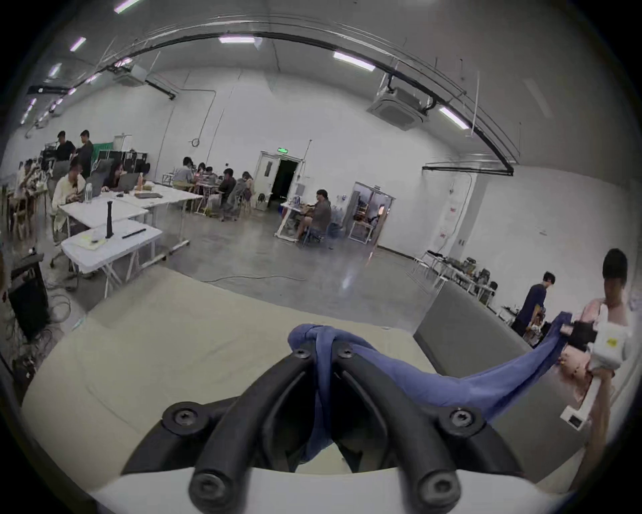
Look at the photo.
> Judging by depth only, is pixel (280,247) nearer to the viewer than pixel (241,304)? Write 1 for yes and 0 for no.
0
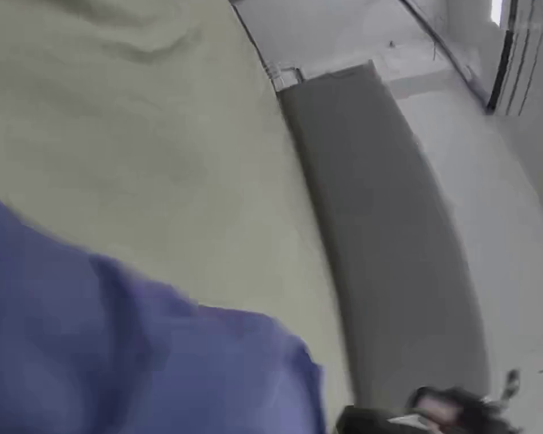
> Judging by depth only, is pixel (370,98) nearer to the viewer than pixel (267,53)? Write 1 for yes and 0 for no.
1
